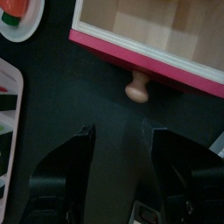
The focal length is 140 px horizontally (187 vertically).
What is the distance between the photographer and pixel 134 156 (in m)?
0.189

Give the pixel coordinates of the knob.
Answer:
[137, 88]

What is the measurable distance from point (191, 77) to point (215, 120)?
106 mm

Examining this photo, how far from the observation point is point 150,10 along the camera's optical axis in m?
0.172

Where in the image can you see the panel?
[148,59]

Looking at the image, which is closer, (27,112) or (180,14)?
(180,14)

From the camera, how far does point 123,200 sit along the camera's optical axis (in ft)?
0.644

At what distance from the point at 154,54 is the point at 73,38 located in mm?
61

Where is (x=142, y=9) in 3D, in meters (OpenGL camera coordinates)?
(0.038, 0.098, -0.174)

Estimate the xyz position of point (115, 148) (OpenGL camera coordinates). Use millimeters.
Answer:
(5, -39, -195)

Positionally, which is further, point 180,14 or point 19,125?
point 19,125

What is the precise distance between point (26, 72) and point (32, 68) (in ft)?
0.037

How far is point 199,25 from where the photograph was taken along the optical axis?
6.31 inches

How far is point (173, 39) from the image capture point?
0.167m

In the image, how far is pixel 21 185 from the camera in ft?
0.786

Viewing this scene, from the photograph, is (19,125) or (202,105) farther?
(19,125)

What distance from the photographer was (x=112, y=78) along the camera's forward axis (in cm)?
19.1

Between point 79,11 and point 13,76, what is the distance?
6.88 inches

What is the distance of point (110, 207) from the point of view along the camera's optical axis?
0.202 metres
